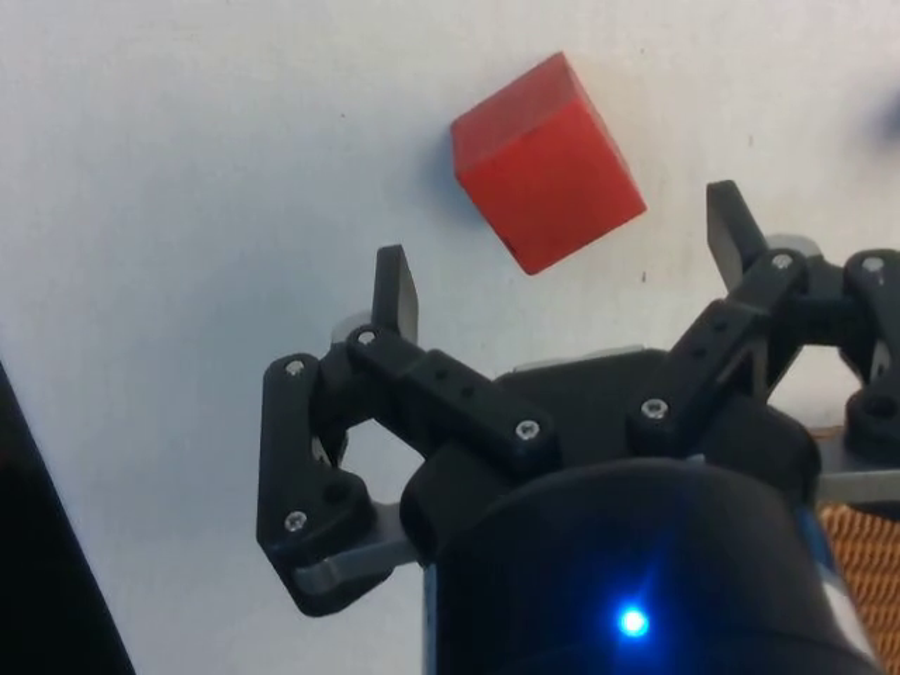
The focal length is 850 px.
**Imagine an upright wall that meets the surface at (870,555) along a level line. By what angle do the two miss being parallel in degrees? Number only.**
90

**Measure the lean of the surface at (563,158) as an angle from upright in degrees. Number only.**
85

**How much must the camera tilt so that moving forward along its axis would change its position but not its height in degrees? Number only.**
56

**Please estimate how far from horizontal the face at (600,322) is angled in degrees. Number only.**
0

